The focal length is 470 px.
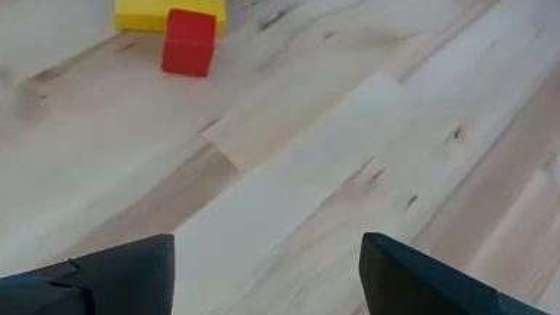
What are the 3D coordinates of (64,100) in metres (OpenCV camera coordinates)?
(-0.130, -0.034, 0.272)

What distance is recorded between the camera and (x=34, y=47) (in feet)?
0.93

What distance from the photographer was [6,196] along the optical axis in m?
0.23

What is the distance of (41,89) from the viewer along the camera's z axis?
27.1cm

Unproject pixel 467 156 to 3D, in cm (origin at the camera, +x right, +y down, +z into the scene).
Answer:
(12.9, -0.1, 34.5)

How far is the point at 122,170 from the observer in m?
0.26

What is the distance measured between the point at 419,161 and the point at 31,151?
0.804ft

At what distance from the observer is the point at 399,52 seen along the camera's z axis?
381 millimetres

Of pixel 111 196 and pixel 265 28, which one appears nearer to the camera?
pixel 111 196

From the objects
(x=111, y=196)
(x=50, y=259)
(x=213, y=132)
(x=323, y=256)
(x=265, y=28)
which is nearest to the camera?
(x=50, y=259)

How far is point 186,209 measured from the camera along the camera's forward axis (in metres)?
0.26

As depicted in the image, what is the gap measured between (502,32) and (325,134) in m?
0.22

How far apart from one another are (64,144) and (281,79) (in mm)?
151

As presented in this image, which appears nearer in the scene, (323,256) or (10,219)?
(10,219)

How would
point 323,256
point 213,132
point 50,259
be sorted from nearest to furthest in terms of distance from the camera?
point 50,259, point 323,256, point 213,132

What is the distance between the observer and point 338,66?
35.5cm

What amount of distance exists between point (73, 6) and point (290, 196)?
0.20 metres

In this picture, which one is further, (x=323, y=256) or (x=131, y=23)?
(x=131, y=23)

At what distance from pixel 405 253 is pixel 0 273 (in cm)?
20.2

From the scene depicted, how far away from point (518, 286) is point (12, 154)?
0.31m

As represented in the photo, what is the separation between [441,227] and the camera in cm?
30.7

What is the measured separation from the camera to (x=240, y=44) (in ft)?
1.11

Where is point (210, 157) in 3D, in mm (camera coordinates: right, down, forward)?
(-43, 0, 283)
